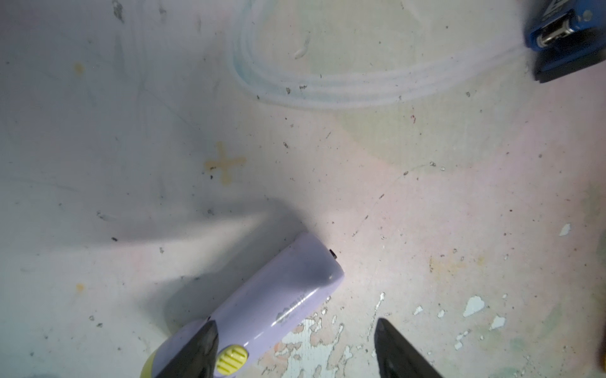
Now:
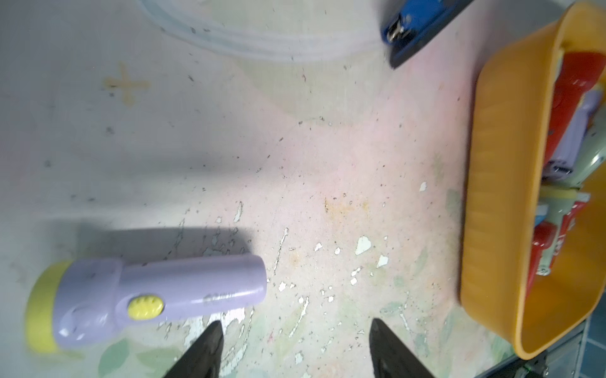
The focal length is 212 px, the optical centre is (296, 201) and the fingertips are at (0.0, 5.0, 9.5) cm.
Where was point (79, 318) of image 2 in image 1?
out of view
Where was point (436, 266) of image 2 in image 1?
[572, 325]
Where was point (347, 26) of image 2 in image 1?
[474, 38]
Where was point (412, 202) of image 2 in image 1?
[547, 251]
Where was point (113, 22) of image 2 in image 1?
[212, 102]
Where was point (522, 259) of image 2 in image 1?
out of view
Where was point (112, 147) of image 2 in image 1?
[211, 228]
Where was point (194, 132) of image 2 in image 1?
[289, 202]
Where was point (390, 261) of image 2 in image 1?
[507, 322]
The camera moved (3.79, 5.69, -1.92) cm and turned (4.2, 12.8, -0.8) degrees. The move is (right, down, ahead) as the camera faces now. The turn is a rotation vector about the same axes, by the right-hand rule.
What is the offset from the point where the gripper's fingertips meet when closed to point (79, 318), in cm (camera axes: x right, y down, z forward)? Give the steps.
Match in image 1: out of view, so can't triangulate
Depth by eye ~ 10.8 cm
Right of the camera ~ -11.1 cm
Down from the camera ~ 5.5 cm
From the fingertips = (right, down, depth) - fingertips = (-11.1, 5.5, 10.8) - (0.0, 5.0, 9.5) = (-11.1, 0.5, 1.3) cm
Would closing now pinch that exact spot? no
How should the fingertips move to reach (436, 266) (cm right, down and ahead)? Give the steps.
Match in image 1: (572, 325)
Lens distortion: small
Corrected for the turn = (572, 325) rotated by (-4.2, -12.8, 0.8) degrees = (478, 320)
Parallax in y = 320 - 266 = 54 px
Pixels from centre = 320 - 201 = 119 px
Depth = (focal length * move down - pixels from centre * move ahead) / parallax = (212 * 5.69 - 119 * (-1.92)) / 54 = (1206.28 - (-228.48)) / 54 = 1434.76 / 54 = 26.6 cm
Right of the camera ~ 17.5 cm
Down from the camera ~ 7.5 cm
From the fingertips = (right, down, depth) - fingertips = (17.5, 7.5, 26.6) - (0.0, 5.0, 9.5) = (17.5, 2.5, 17.1) cm
Would closing now pinch that exact spot? no
